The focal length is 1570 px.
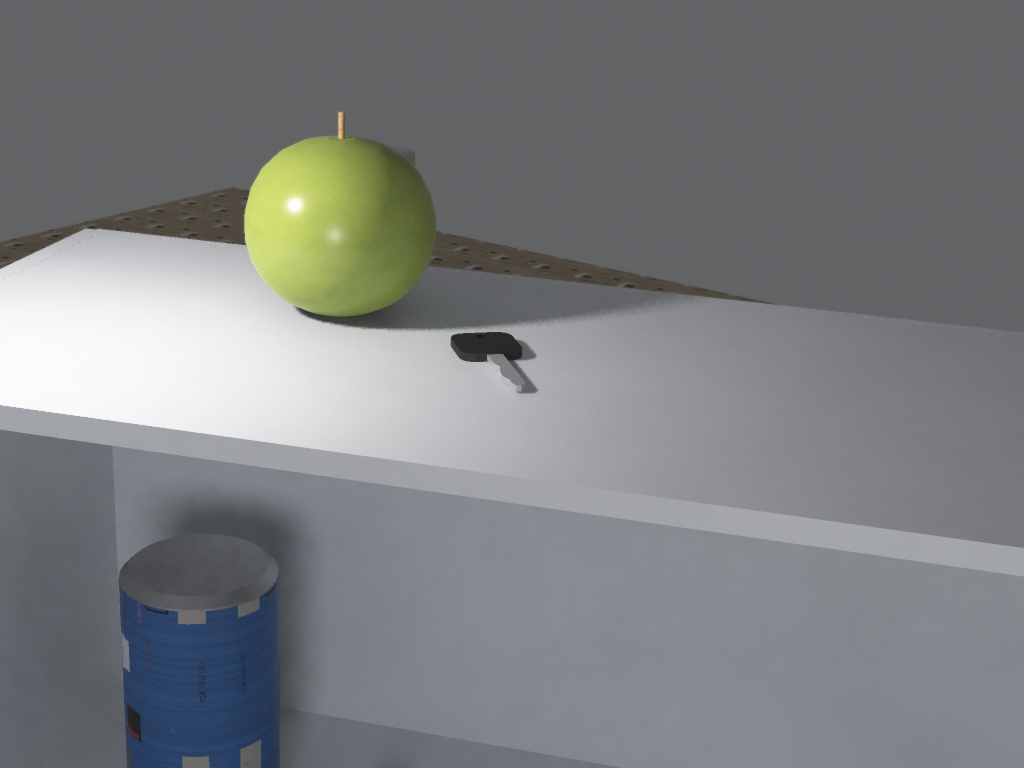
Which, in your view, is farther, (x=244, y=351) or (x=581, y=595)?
(x=581, y=595)

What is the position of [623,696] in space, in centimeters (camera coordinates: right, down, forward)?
(5.2, 14.6, 73.3)

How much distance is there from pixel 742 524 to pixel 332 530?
0.320 meters

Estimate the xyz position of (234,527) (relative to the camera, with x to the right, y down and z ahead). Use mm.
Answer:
(-134, 69, 755)

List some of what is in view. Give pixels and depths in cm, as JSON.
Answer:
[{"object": "key", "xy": [492, 353], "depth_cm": 57.4}]

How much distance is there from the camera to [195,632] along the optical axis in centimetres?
63.3

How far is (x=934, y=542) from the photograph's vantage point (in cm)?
45.0

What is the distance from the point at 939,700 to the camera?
696 millimetres

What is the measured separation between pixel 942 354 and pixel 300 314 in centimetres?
25.1

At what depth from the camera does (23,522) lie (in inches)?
26.87

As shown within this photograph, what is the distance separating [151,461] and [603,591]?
226 mm

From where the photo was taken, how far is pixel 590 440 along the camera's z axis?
0.506m

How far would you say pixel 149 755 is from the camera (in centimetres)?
65.8

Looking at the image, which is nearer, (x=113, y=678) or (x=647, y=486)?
(x=647, y=486)

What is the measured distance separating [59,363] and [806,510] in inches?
10.46

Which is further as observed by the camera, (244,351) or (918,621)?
(918,621)

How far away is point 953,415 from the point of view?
0.544 m

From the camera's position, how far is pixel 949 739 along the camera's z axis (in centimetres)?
70.1
